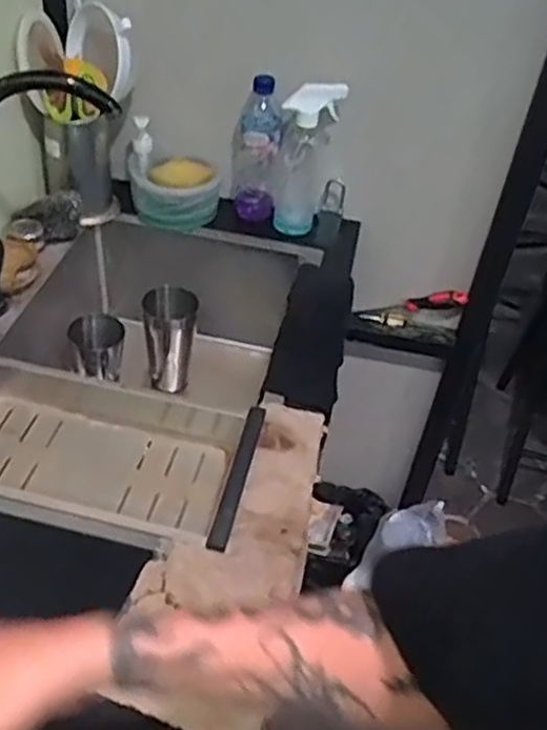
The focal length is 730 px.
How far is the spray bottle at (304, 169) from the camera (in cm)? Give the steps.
Edges: (320, 83), (279, 233)
Actual span ≈ 24.2 cm
Span in pixels = sqrt((320 - 279)^2 + (233 - 83)^2) = 156 px
Depth = focal length * actual span / span in pixels = 730 * 24.2 / 156 = 113.2 cm
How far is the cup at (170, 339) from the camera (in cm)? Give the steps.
Edges: (173, 286), (161, 391)
Actual span ≈ 17.0 cm
Span in pixels = sqrt((173 - 161)^2 + (391 - 286)^2) = 106 px
Depth = focal length * actual span / span in pixels = 730 * 17.0 / 106 = 117.1 cm
